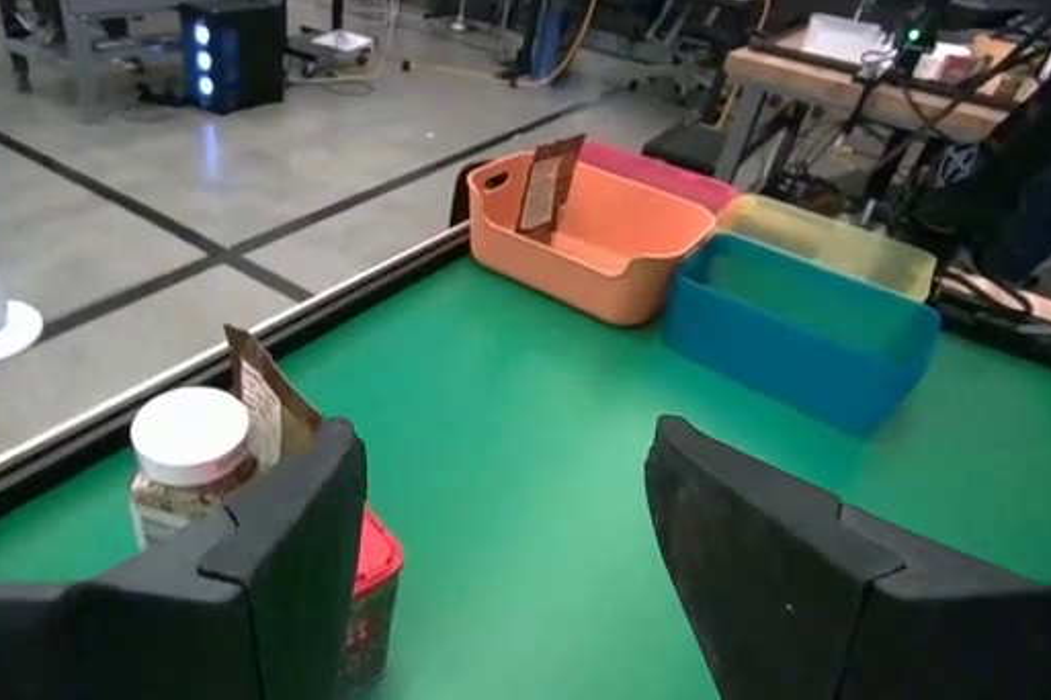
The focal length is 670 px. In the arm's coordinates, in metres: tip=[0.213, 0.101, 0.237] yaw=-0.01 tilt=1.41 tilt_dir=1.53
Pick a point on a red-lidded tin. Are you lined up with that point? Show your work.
Red-lidded tin: pixel (380, 547)
Going straight down, the gripper lands: below the image
Gap right in the image ≈ -0.016 m
Gap up in the image ≈ 0.105 m
Image right, in the arm's axes = (cos(yaw), sin(yaw)) = (cos(-0.01), sin(-0.01)) = (1.000, -0.010)
Image up, in the arm's axes = (-sin(yaw), cos(yaw)) = (0.010, 1.000)
Move = gap right * image right + gap up * image up = -0.016 * (1.000, -0.010) + 0.105 * (0.010, 1.000) = (-0.015, 0.105) m
New position = tip + move = (0.213, 0.101) + (-0.015, 0.105) = (0.198, 0.206) m
Length of the move = sqrt((-0.015)^2 + 0.105^2) = 0.106 m
Lined up (within 0.02 m)? 0.106 >= 0.02, so no
